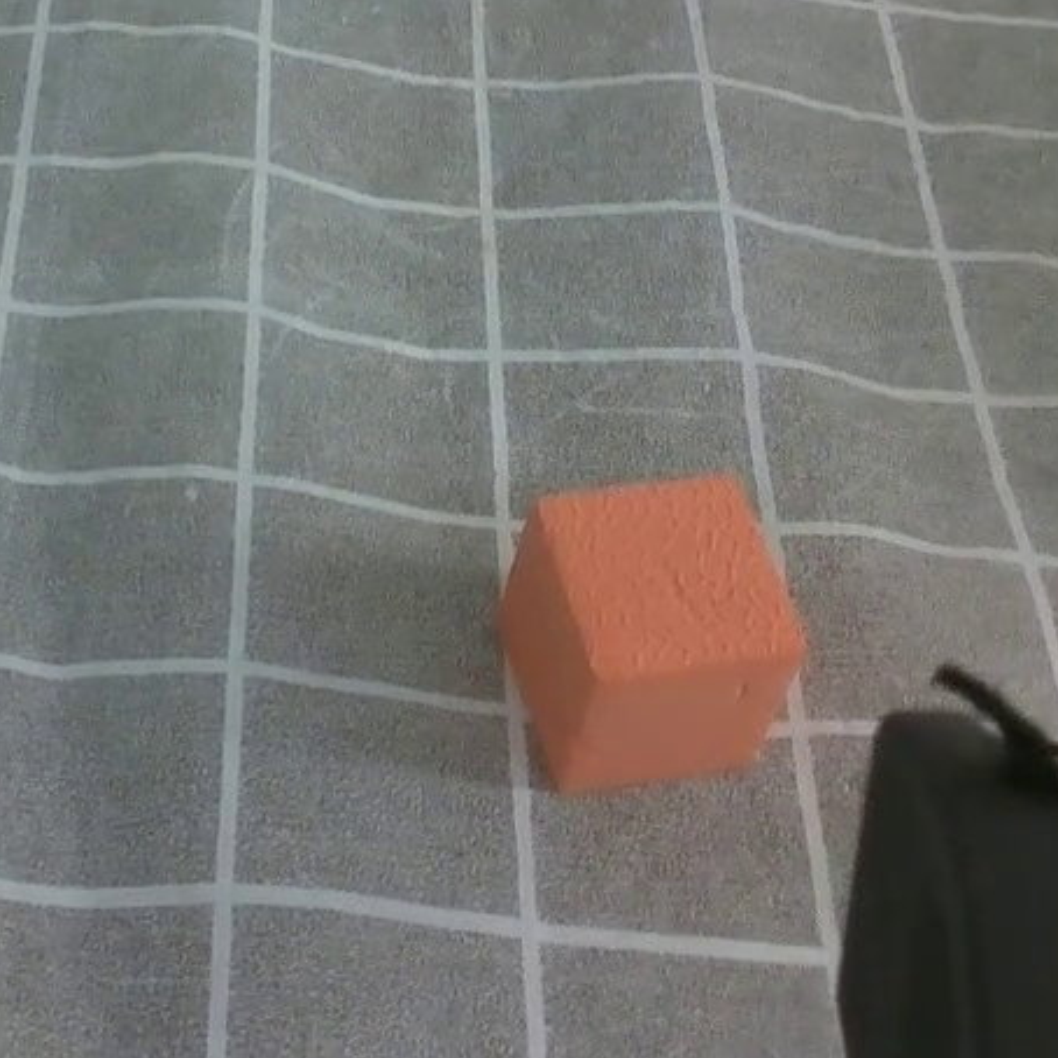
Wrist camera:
width (the orange cube at pixel x=649, y=618): 1.9in
